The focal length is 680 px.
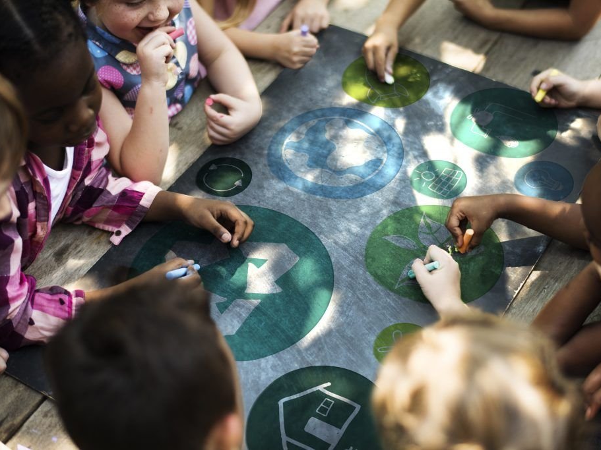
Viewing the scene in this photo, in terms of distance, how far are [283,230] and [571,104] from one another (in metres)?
0.82

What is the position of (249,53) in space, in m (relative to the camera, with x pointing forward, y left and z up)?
(1.90, 0.14, 0.48)

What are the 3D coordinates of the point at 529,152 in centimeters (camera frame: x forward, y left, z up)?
(164, -56, 18)

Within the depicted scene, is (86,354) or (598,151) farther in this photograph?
(598,151)

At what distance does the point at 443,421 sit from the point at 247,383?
1.85 feet

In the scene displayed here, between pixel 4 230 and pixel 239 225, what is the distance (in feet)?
1.52

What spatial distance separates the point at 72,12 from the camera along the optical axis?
4.12 feet

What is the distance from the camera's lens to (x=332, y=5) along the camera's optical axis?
205cm

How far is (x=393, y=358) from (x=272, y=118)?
971 millimetres

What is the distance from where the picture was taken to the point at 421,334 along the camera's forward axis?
92 cm

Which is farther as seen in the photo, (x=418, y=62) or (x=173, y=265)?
(x=418, y=62)

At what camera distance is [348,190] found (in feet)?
5.23

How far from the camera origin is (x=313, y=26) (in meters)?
1.95

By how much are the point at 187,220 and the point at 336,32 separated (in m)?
0.80

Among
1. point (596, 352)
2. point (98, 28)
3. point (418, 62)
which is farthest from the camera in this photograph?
point (418, 62)

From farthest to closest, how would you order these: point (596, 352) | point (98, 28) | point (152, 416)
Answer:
point (98, 28) → point (596, 352) → point (152, 416)

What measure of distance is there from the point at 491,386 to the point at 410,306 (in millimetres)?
602

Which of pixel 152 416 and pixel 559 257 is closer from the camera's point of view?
pixel 152 416

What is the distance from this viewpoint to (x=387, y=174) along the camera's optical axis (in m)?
1.62

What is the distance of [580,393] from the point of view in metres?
1.21

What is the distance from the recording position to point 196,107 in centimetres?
181

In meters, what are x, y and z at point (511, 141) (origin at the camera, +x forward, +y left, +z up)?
(1.67, -0.52, 0.21)

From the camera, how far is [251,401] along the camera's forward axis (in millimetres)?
1267
